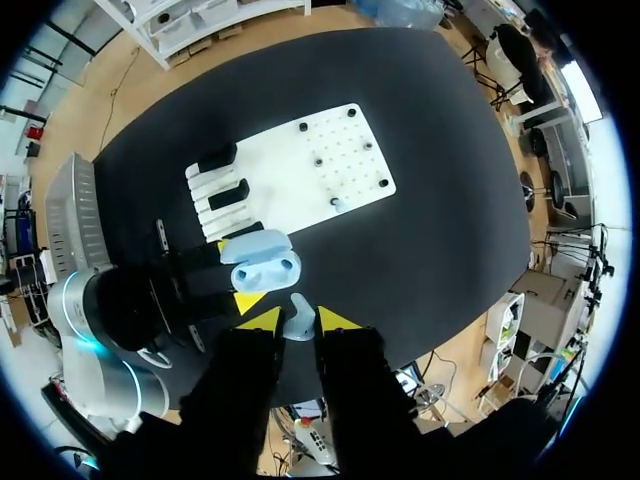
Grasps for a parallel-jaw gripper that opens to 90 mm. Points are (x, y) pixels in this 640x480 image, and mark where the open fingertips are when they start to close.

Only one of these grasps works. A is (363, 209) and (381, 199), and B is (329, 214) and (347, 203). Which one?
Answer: B

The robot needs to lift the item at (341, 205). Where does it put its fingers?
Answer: [[325, 210], [346, 199]]

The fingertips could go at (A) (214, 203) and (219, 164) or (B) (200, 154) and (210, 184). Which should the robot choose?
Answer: B

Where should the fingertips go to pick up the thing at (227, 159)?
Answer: [[218, 146], [224, 174]]

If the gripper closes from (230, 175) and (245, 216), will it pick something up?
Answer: Yes

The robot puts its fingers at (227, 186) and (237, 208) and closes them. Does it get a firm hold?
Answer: Yes

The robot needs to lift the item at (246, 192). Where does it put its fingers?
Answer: [[228, 183], [237, 210]]

